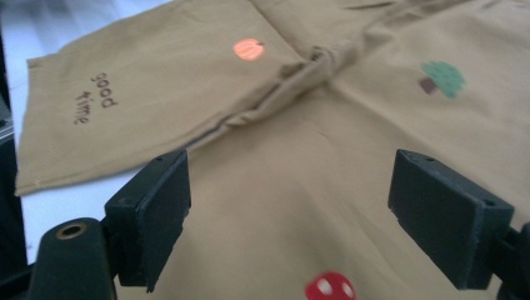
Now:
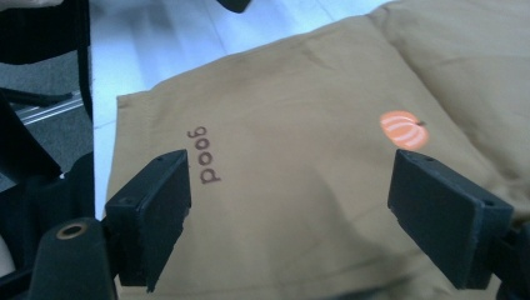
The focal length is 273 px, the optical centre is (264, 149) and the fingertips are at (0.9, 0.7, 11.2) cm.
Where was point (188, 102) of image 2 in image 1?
[90, 58]
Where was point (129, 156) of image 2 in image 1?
[41, 99]
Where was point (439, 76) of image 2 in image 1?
[275, 13]
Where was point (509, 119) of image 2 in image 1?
[313, 30]
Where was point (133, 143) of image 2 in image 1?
[44, 91]
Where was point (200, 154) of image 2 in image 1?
[101, 90]
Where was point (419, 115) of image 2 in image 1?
[260, 39]
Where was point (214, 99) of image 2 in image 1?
[111, 53]
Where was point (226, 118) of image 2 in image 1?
[122, 64]
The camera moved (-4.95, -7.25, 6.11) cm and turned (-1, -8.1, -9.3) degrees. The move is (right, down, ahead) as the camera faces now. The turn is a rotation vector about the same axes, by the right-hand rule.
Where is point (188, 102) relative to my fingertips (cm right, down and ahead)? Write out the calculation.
Match in image 1: (90, 58)
Lens distortion: small
Without the rotation = (90, 58) rotated by (1, 8.1, 9.3) degrees = (155, 37)
Parallax in y = 37 - 102 = -65 px
Pixels from centre = 37 - 149 = -112 px
Depth = (focal length * move down - pixels from centre * move ahead) / parallax = (273 * (-7.25) - (-112) * 6.11) / (-65) = (-1979.25 - (-684.32)) / (-65) = -1294.93 / (-65) = 19.9 cm
Right of the camera = (x - centre x) * depth / focal length = (188 - 264) * 19.9 / 273 = -5.5 cm
Down from the camera = (y - centre y) * depth / focal length = (102 - 149) * 19.9 / 273 = -3.4 cm
From the fingertips = (right, down, depth) - fingertips = (-5.5, -3.4, 19.9) - (0.9, 0.7, 11.2) = (-6.4, -4.1, 8.7) cm
Is that point where the fingertips would close? no
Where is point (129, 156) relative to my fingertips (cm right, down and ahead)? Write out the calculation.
Match in image 1: (41, 99)
Lens distortion: small
Without the rotation = (41, 99) rotated by (1, 8.1, 9.3) degrees = (108, 70)
Parallax in y = 70 - 156 = -86 px
Pixels from centre = 70 - 149 = -79 px
Depth = (focal length * move down - pixels from centre * move ahead) / parallax = (273 * (-7.25) - (-79) * 6.11) / (-86) = (-1979.25 - (-482.69)) / (-86) = -1496.56 / (-86) = 17.4 cm
Right of the camera = (x - centre x) * depth / focal length = (129 - 264) * 17.4 / 273 = -8.6 cm
Down from the camera = (y - centre y) * depth / focal length = (156 - 149) * 17.4 / 273 = 0.4 cm
From the fingertips = (right, down, depth) - fingertips = (-8.6, 0.4, 17.4) - (0.9, 0.7, 11.2) = (-9.5, -0.3, 6.2) cm
Is that point where the fingertips would close? no
